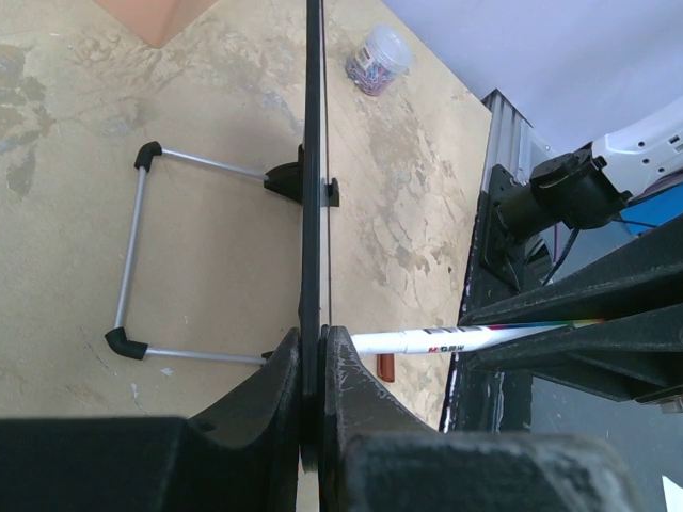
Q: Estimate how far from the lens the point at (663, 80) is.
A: Approximately 69.6 cm.
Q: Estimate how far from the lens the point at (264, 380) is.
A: Approximately 9.7 cm.
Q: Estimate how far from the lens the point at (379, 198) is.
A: Approximately 48.7 cm.
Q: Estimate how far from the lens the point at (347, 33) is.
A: Approximately 58.2 cm.
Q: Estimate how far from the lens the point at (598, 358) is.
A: Approximately 18.0 cm.
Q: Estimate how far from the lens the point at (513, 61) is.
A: Approximately 73.8 cm.
